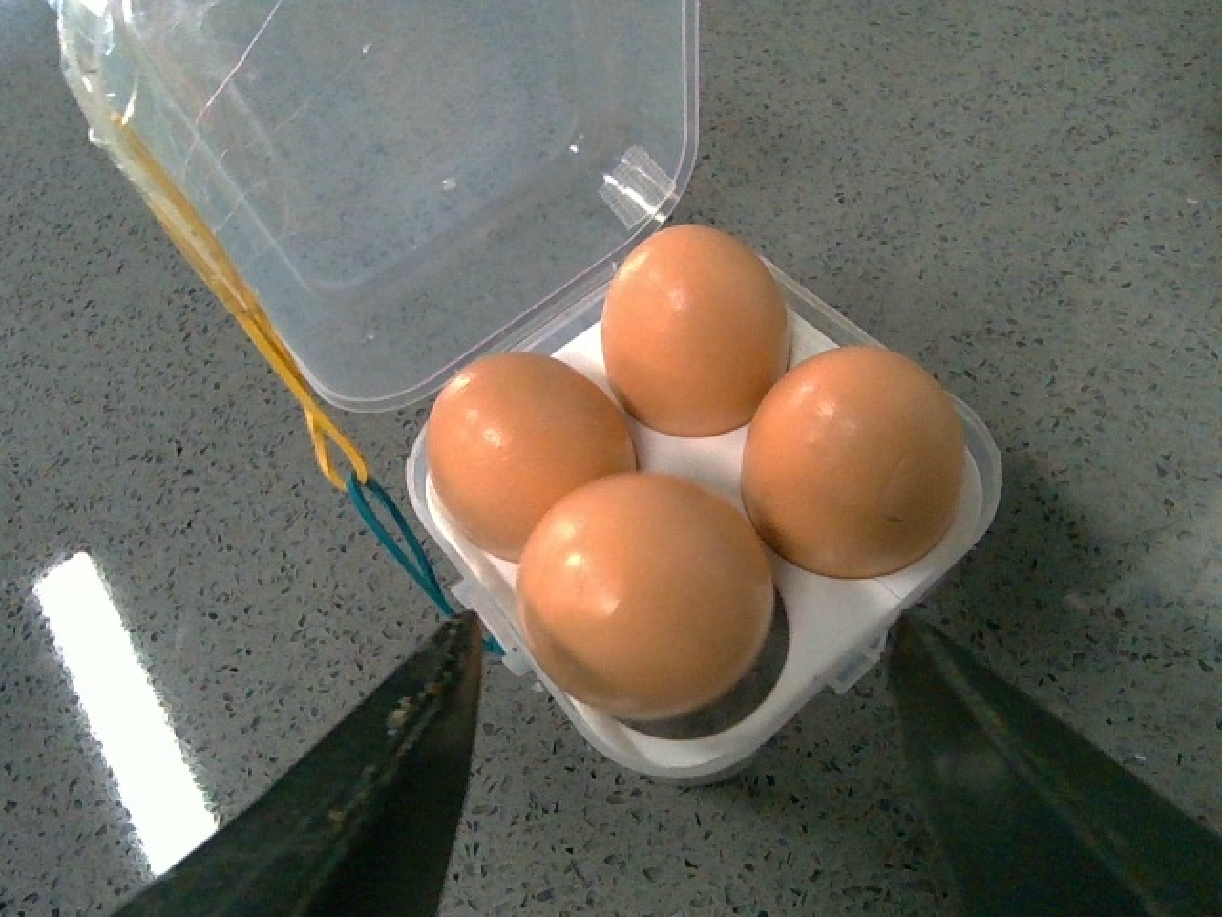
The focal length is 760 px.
1 in: is the egg near 854,440 wider than that? Reply YES or NO.
YES
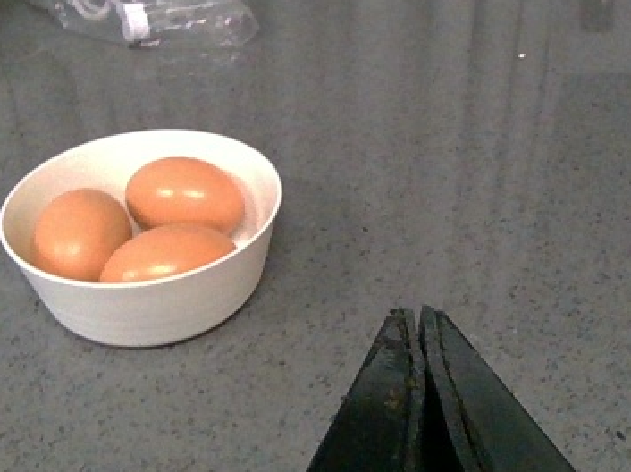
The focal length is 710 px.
8 in: is the bowl wider than that? Reply YES or NO.
NO
